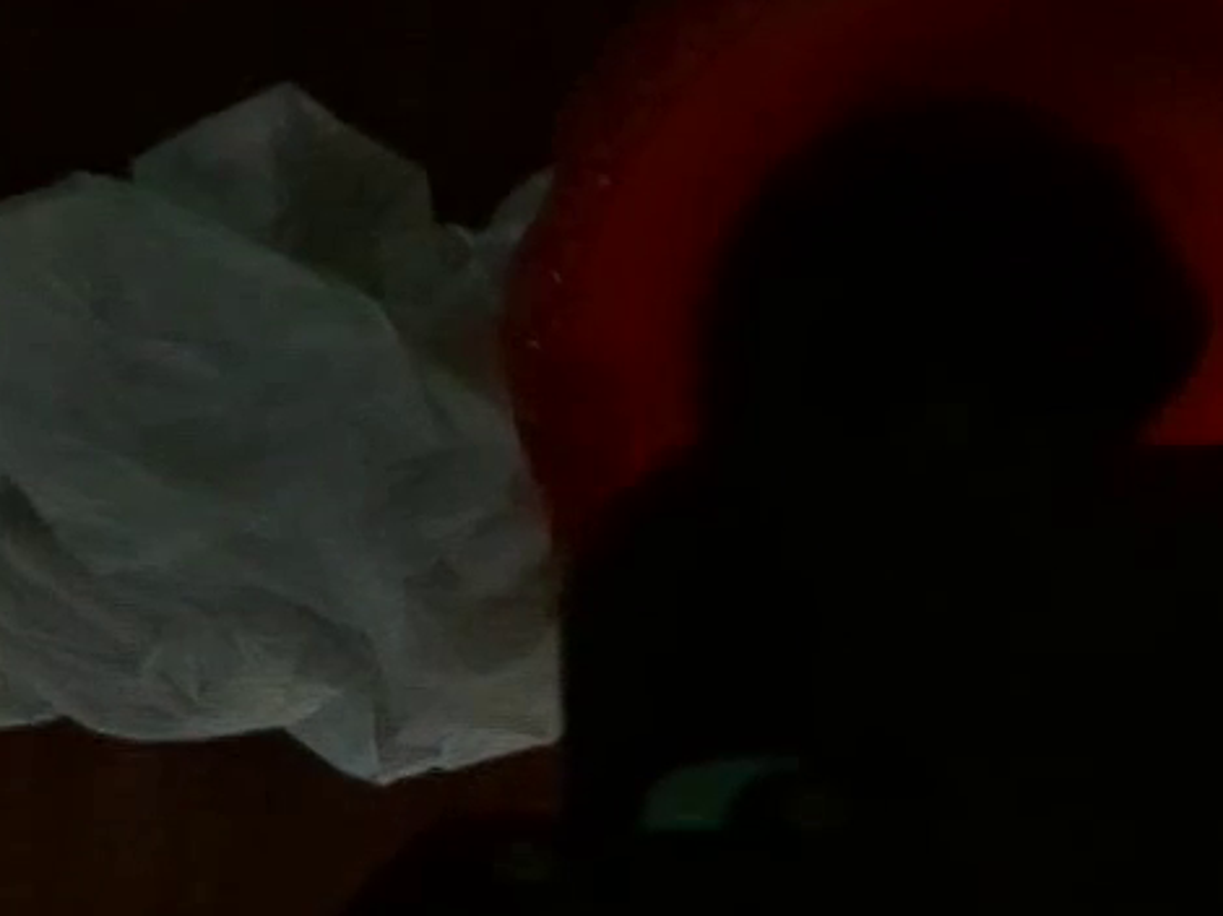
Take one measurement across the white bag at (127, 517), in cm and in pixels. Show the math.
Physical span: about 10.0 cm
Edges: (112, 732), (153, 148)
Span in pixels = sqrt((153 - 112)^2 + (732 - 148)^2) = 585 px
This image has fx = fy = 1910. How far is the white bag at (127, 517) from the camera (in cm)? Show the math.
Distance from the camera = focal length * physical span / span in pixels = 1910 * 10.0 / 585 = 32.6 cm
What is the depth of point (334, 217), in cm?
31.2
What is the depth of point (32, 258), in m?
0.303
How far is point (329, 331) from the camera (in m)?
0.311
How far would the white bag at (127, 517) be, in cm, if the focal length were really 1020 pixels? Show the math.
Distance from the camera = focal length * physical span / span in pixels = 1020 * 10.0 / 585 = 17.4 cm
